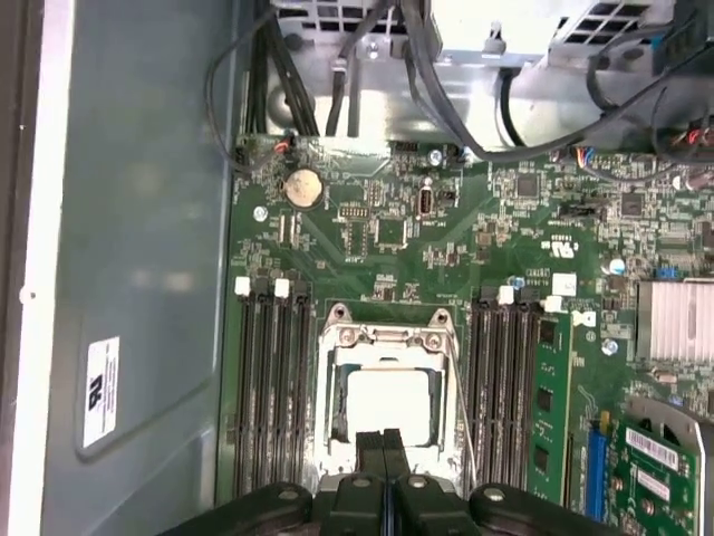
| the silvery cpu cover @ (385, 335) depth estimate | 0.235 m |
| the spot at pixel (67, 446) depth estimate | 0.117 m |
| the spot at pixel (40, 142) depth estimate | 0.094 m |
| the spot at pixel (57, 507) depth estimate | 0.114 m |
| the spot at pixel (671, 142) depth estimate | 0.241 m |
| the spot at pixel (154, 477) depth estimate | 0.172 m |
